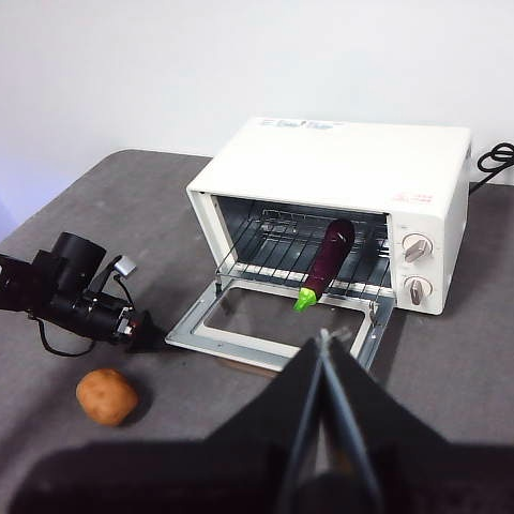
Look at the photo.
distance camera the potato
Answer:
Roughly 24.2 in from the viewpoint.
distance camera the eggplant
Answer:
Roughly 25.9 in from the viewpoint.
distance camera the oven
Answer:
Roughly 26.2 in from the viewpoint.
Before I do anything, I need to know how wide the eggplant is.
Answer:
That'd be about 1.4 in.
